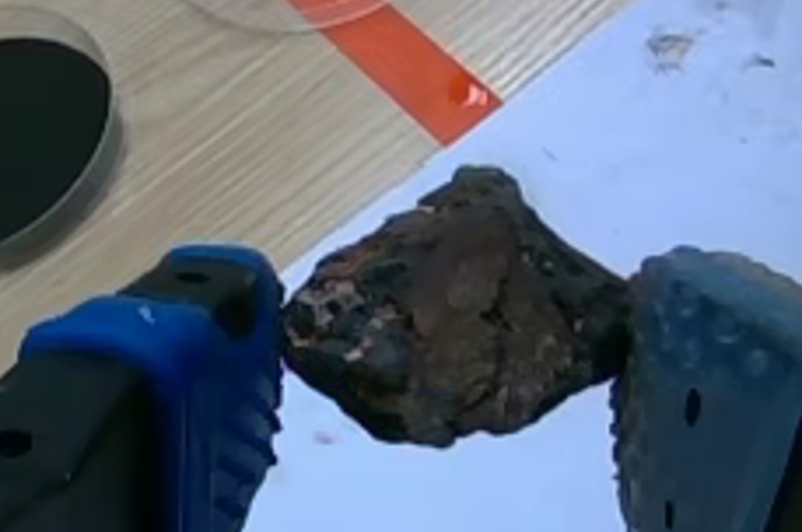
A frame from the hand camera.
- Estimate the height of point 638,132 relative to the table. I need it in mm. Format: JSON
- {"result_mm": 0}
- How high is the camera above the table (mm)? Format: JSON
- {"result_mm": 289}
